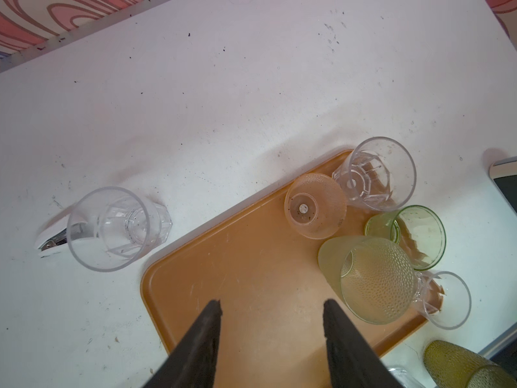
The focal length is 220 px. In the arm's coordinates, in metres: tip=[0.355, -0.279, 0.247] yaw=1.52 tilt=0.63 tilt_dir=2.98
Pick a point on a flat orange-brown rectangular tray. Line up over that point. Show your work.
Flat orange-brown rectangular tray: at (245, 268)
Where the gripper would land: (256, 255)
Offset right in the picture ≈ -0.017 m
Offset up in the picture ≈ -0.019 m
Picture right, in the arm's axes = (cos(yaw), sin(yaw)) = (cos(1.52), sin(1.52)) = (0.051, 0.999)
Picture up, in the arm's axes = (-sin(yaw), cos(yaw)) = (-0.999, 0.051)
Move = offset right × picture right + offset up × picture up = -0.017 × (0.051, 0.999) + (-0.019) × (-0.999, 0.051) = (0.018, -0.018) m
Target = tip + move = (0.355, -0.279) + (0.018, -0.018) = (0.373, -0.297) m
Length of the move = √(0.018² + (-0.018)²) = 0.025 m
Lined up before moving (within 0.02 m)? 0.025 ≥ 0.02, so no
